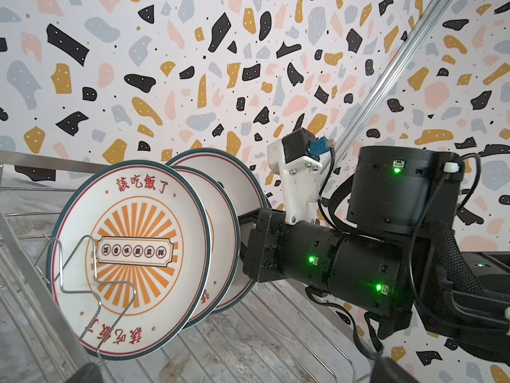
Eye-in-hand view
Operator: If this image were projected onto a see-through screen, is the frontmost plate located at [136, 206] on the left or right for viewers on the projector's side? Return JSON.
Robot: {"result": "left"}
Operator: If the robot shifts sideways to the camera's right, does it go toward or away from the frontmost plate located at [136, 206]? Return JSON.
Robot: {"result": "away from"}
